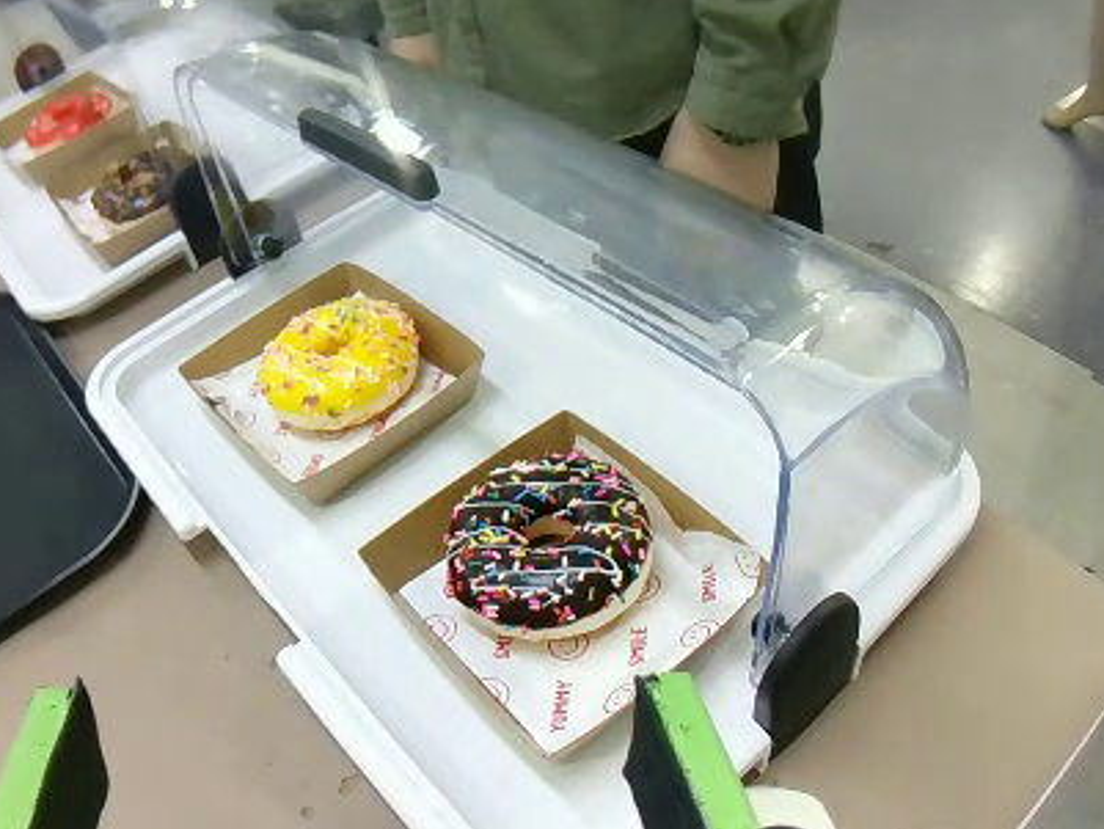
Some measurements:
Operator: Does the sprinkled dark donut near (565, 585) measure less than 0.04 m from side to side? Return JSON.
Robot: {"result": false}
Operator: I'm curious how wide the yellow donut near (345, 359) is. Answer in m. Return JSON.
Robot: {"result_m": 0.093}
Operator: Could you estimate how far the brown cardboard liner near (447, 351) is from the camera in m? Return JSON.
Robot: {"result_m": 0.566}
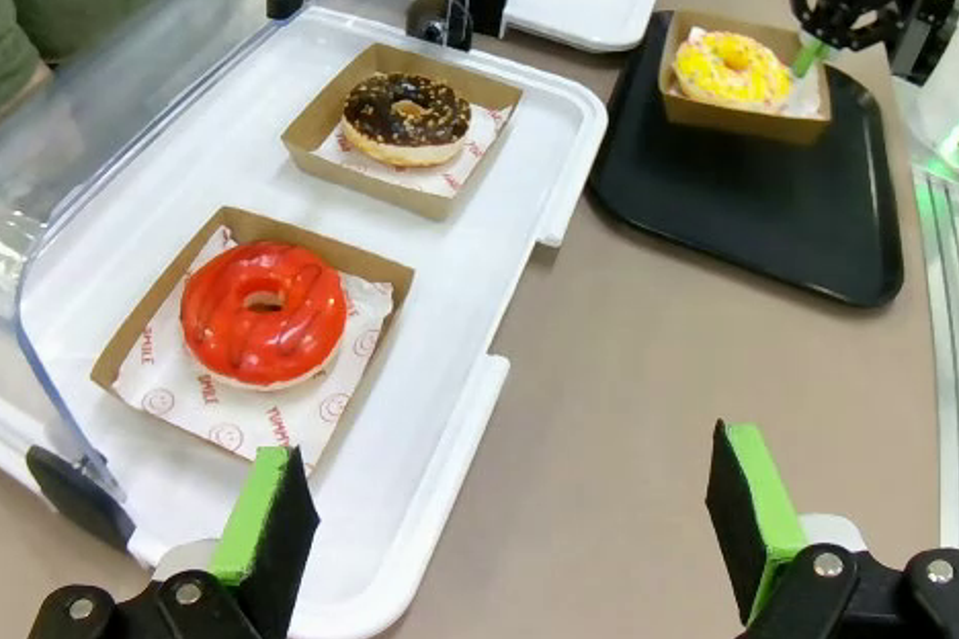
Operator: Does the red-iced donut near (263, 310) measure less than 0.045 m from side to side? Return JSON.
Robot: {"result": false}
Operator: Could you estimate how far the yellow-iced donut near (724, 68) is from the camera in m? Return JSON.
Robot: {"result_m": 0.556}
